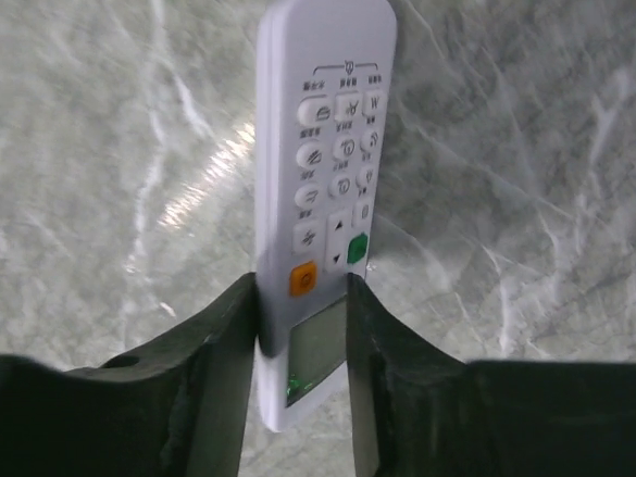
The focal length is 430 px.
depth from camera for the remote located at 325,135 Around 10.9 centimeters.
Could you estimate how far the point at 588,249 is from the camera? The depth is 14.2 centimeters.
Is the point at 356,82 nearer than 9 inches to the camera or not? Yes.
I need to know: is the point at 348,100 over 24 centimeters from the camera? No.
